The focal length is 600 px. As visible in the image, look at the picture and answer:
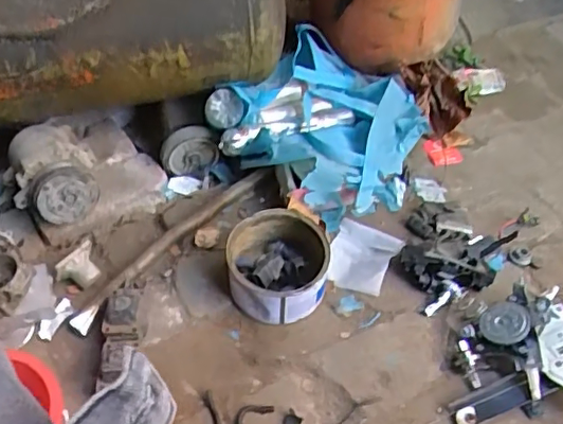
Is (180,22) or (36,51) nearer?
(36,51)

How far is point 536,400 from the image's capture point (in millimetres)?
814

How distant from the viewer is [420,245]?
3.183 feet

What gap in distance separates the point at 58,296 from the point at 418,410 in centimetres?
56.4

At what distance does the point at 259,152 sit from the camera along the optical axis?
105.1 cm

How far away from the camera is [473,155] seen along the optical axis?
1180 millimetres

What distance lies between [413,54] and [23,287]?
35.74 inches

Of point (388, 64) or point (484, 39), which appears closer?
point (388, 64)

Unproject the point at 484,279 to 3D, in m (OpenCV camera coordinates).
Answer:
(0.317, 0.105, 0.937)

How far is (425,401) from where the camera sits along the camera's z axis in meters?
0.839

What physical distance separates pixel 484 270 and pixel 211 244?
17.54 inches

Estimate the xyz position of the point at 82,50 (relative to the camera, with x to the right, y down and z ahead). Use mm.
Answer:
(-291, -235, 873)

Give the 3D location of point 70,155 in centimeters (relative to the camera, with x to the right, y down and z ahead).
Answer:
(-34.1, -9.1, 96.6)

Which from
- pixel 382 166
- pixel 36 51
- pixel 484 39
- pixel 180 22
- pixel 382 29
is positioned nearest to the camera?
pixel 36 51

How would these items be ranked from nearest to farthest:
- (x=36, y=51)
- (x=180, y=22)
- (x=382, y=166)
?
(x=36, y=51), (x=180, y=22), (x=382, y=166)

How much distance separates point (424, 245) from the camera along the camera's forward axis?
96.9 centimetres

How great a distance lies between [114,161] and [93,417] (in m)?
0.930

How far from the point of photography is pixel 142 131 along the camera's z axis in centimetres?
120.2

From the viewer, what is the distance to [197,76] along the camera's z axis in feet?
3.394

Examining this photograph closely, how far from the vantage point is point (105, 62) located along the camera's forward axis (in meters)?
0.897

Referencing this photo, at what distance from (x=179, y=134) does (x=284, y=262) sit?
12.94 inches

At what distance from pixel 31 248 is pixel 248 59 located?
48.0 centimetres

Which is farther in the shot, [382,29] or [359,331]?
[382,29]
